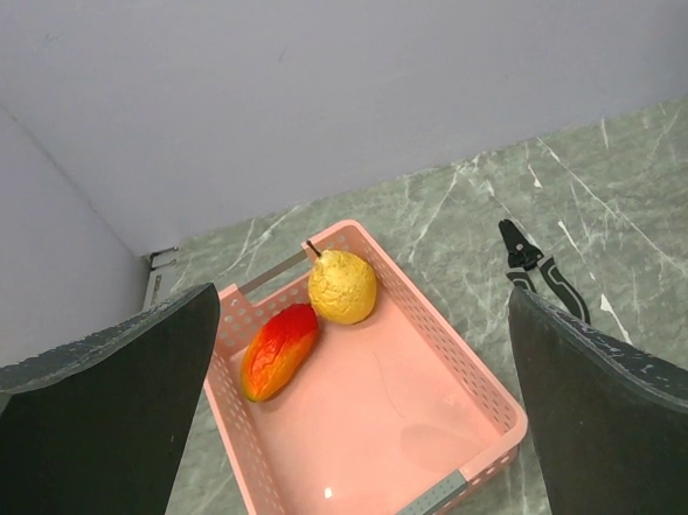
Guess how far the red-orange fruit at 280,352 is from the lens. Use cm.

~50.2 centimeters

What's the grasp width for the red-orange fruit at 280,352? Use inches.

~2.2 inches

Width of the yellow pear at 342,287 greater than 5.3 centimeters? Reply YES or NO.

YES

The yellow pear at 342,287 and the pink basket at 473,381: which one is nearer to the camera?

The pink basket

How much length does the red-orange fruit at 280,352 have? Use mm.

~112 millimeters

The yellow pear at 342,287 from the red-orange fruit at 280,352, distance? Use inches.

~3.5 inches

